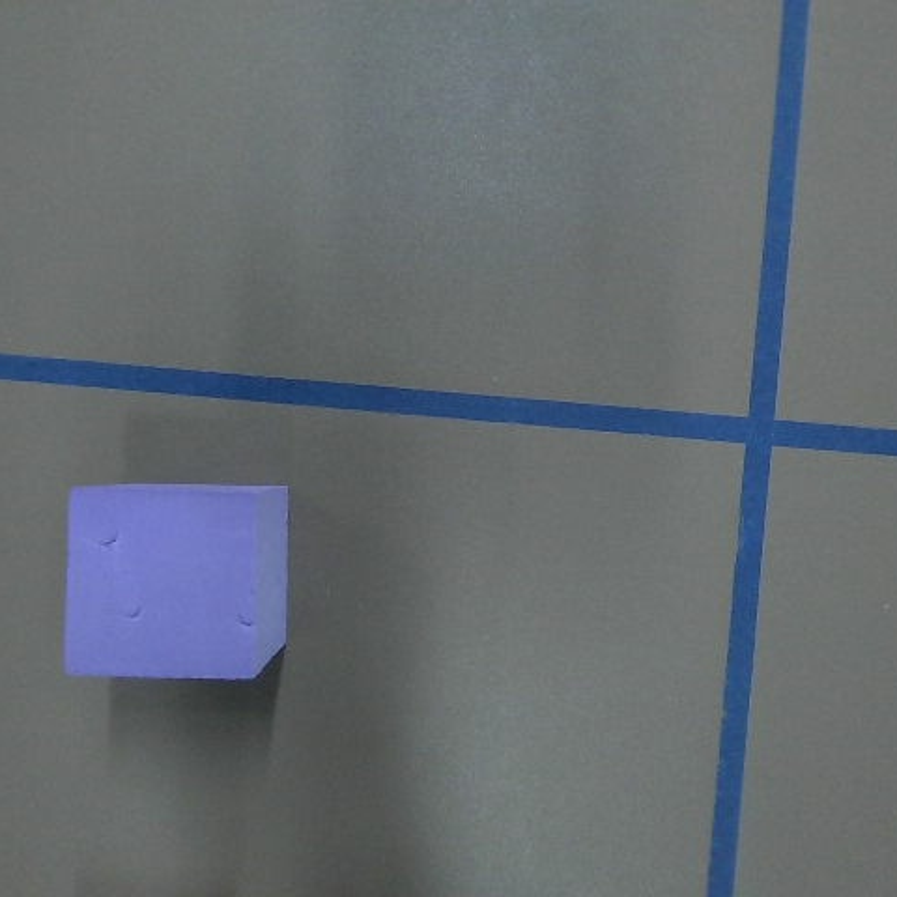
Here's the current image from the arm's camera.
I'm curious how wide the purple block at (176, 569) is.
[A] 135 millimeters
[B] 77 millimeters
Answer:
[B] 77 millimeters
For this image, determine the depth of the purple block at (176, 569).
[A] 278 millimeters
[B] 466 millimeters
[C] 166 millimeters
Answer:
[A] 278 millimeters
